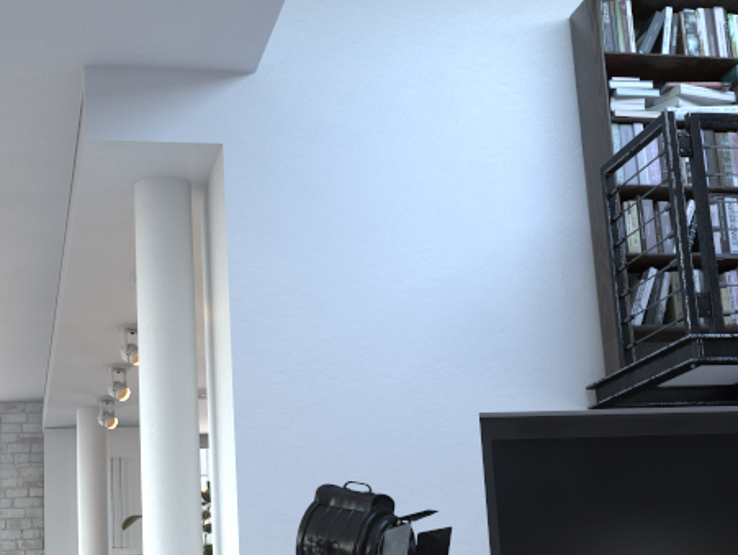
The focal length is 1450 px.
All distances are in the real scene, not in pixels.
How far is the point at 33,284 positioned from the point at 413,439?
12.8ft

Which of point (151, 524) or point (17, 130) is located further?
point (17, 130)

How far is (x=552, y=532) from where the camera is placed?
5786 millimetres

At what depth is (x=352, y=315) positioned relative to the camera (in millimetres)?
5705

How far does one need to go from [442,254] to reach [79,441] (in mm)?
6039

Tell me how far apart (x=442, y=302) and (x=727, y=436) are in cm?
137

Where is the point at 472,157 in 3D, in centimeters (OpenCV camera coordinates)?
(43, -49, 600)

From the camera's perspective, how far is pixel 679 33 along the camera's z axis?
6124 mm

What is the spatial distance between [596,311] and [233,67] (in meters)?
1.78

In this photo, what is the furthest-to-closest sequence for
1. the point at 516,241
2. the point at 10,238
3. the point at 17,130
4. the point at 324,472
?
the point at 10,238, the point at 17,130, the point at 516,241, the point at 324,472

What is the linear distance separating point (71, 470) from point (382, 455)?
6.94 metres

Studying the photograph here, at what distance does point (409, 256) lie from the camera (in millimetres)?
5825

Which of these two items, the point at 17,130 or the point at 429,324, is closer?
the point at 429,324

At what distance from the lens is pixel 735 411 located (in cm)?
611

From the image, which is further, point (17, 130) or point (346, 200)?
point (17, 130)

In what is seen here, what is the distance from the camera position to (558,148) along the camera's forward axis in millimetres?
6112

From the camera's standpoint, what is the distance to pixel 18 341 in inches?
404

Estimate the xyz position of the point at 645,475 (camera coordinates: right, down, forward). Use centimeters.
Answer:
(114, 82, 594)

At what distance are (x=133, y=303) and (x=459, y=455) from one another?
3065 millimetres

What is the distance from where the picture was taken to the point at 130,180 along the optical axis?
614cm

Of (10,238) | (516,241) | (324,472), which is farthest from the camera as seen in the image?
(10,238)

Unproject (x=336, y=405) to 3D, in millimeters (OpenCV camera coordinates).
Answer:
(-126, 493, 5594)
